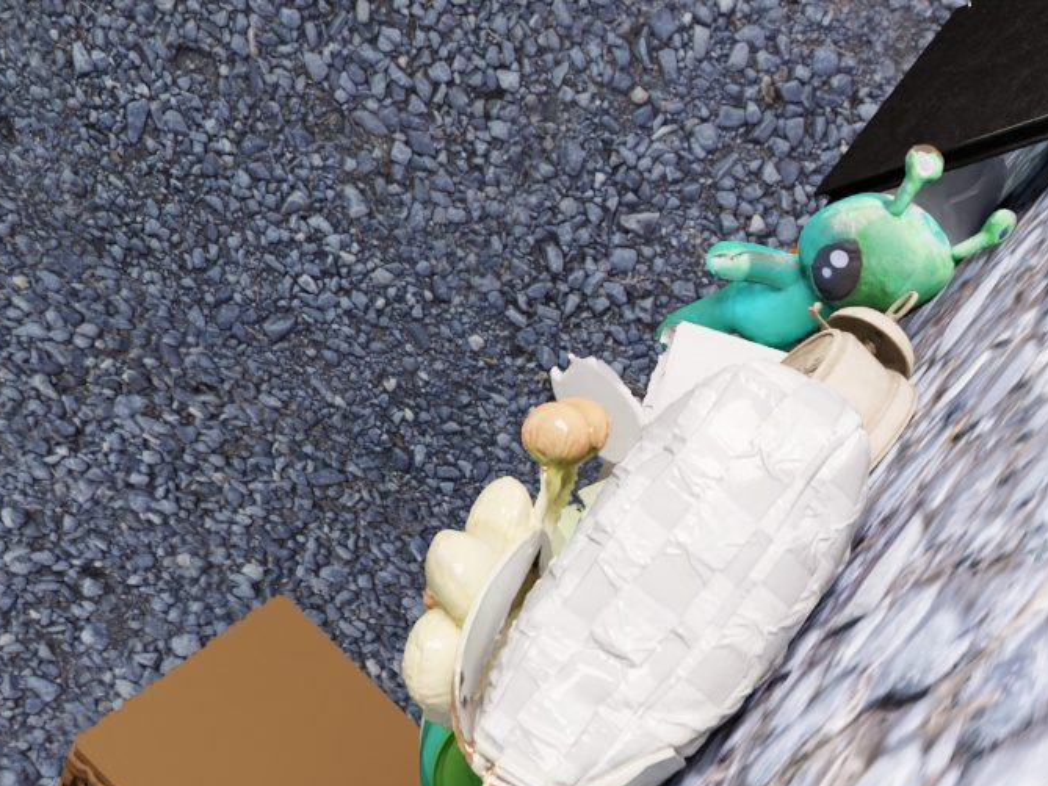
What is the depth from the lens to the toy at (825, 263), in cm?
75.9
